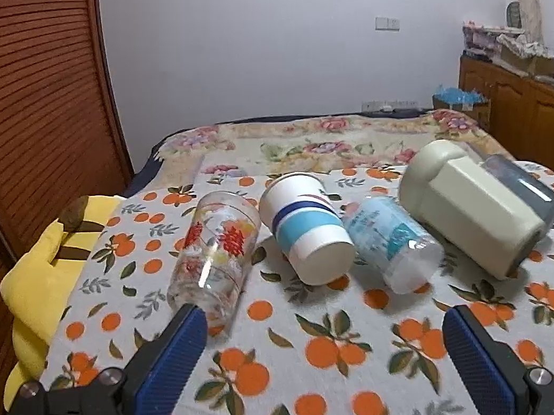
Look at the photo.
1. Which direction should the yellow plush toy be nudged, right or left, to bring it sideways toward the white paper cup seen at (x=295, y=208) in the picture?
Right
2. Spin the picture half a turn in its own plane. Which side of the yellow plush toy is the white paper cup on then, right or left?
Left
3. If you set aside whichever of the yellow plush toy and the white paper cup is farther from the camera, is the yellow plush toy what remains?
No
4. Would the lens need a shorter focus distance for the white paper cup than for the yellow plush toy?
Yes
